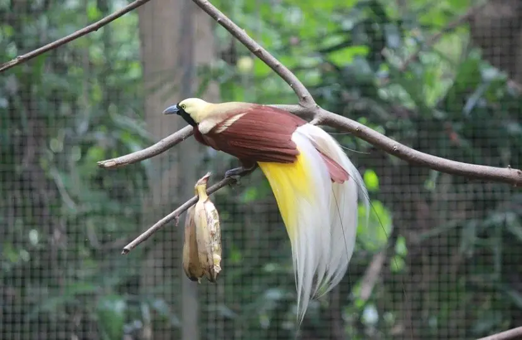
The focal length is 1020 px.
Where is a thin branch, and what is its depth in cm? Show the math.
Location: (176, 215)
Endpoints: (121, 251), (231, 177)
Apparent size = √((231 − 121)² + (251 − 177)²) = 133 px
True size ≈ 21.3 cm
Distance from the camera = focal length × true size ÷ apparent size = 1020 × 21.3 ÷ 133 = 163.4 cm
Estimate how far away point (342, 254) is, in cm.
178.9
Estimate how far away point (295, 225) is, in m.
1.701
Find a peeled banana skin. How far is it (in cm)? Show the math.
Location: (202, 237)
Endpoints: (199, 281), (203, 176)
Apparent size = √((203 − 199)² + (281 − 176)²) = 105 px
True size ≈ 16.2 cm
Distance from the camera = focal length × true size ÷ apparent size = 1020 × 16.2 ÷ 105 = 157.4 cm
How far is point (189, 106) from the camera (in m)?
1.764
